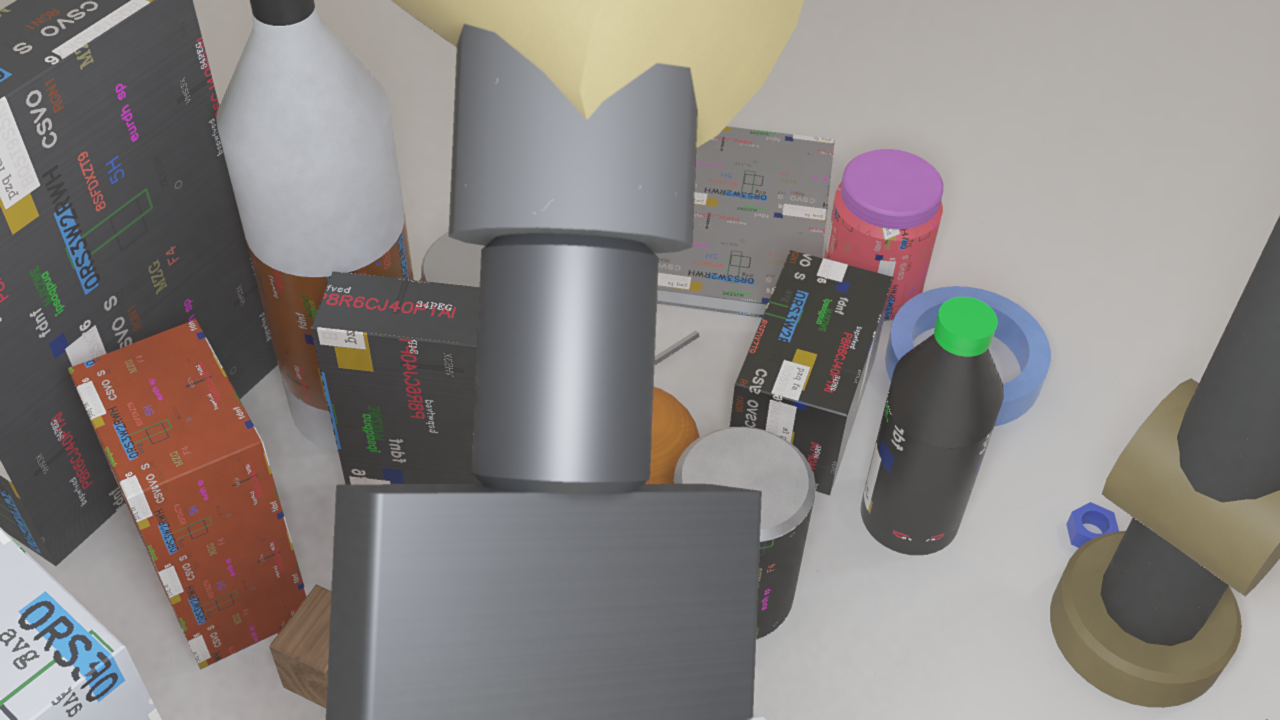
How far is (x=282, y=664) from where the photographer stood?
73.5 cm

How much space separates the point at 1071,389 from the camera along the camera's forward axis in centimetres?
91.6

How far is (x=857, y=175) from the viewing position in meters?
0.898

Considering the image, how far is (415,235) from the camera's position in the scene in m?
0.996

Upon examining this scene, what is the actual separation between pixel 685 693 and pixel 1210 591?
0.474 m

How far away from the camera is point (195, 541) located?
2.267 ft

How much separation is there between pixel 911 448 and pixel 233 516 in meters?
0.357

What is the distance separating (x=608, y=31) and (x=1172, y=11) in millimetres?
1052

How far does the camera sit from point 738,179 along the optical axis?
1024mm

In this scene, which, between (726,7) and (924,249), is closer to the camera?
(726,7)

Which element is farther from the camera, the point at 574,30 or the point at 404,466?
the point at 404,466

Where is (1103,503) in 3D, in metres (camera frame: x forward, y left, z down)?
(0.856, -0.284, 0.088)

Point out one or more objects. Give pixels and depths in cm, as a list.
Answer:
- book (748,219): 99.5 cm
- box (813,359): 82.3 cm

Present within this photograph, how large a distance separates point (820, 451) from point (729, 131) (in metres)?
0.328

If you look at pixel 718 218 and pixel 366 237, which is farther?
pixel 718 218

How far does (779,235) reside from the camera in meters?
0.985

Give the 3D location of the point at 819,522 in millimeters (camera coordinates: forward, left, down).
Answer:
(841, -108, 98)

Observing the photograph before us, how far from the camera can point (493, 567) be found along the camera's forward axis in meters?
0.305
